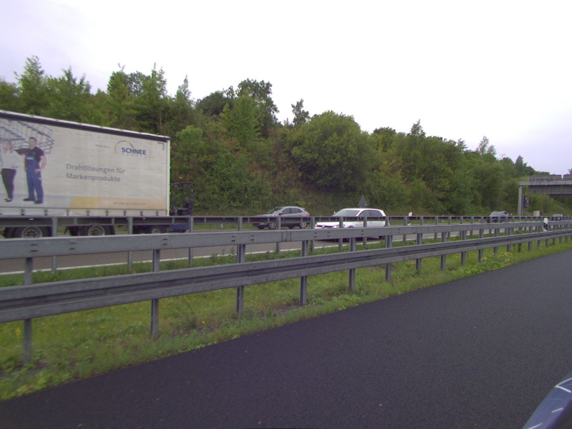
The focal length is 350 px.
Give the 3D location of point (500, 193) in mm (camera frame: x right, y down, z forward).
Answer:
(47371, -4462, 78804)

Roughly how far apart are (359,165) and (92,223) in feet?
130

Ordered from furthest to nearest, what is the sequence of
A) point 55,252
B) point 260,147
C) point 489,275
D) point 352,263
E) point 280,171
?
point 260,147
point 280,171
point 489,275
point 352,263
point 55,252

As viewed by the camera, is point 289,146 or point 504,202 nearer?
point 289,146

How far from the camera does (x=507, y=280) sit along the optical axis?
797 cm

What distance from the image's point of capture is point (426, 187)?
5097 cm

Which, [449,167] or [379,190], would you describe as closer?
[379,190]

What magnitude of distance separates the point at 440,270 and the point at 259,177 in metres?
25.5

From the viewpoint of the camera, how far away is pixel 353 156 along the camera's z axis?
3807 cm

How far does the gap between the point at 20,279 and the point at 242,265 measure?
436 centimetres

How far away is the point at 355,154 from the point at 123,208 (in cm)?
3010

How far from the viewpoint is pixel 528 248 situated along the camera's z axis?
15.1 m

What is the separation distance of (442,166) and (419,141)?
7.03 metres

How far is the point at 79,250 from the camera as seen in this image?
3.76 metres

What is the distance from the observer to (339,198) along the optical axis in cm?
4129

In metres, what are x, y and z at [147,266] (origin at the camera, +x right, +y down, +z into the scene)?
(-2.95, 1.06, 7.53)

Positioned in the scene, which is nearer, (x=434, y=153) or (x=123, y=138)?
(x=123, y=138)

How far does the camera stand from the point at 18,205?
10578 millimetres

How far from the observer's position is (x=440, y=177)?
5508cm

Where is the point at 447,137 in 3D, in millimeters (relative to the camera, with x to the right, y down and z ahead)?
(27166, -12563, 60071)

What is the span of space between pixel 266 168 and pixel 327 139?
783 centimetres

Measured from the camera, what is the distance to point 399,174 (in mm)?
52782

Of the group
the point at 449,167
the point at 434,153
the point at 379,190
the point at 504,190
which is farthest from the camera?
the point at 504,190
